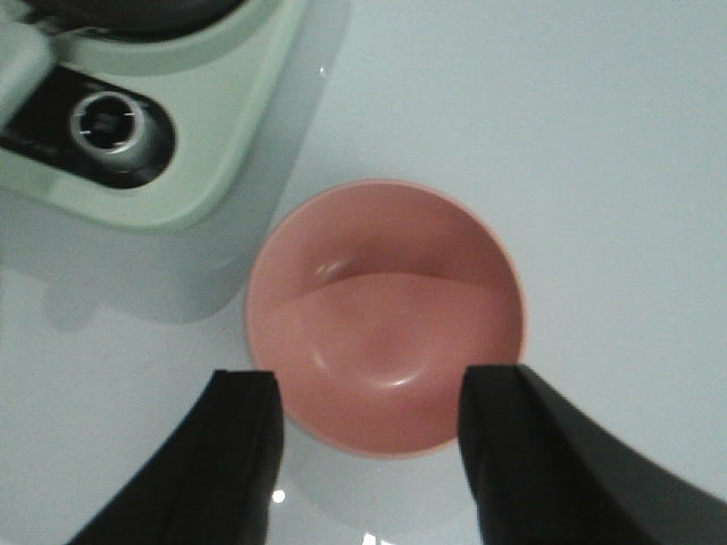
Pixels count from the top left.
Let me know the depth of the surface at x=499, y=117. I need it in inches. Maybe 14.0 in.
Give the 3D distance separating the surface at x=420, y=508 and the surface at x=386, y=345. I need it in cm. It's about 8.9 cm.
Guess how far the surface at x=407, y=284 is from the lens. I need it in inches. 12.7 in from the camera.
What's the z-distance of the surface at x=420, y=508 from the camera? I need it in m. Looks like 0.307 m.
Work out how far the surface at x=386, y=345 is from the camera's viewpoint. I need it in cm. It's roughly 31.6 cm from the lens.
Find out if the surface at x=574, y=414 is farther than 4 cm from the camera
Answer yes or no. yes
